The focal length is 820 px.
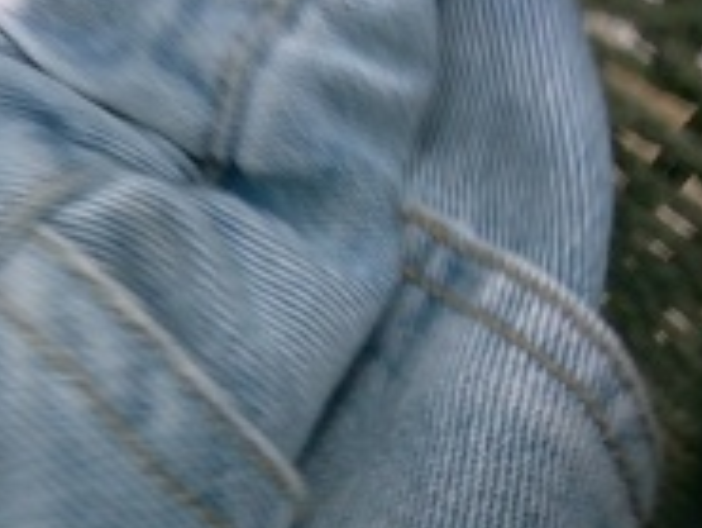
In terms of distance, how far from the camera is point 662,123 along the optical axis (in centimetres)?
13.2

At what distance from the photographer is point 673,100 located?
12.7 cm

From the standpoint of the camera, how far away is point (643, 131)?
13.7cm

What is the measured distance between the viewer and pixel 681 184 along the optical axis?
13.8cm
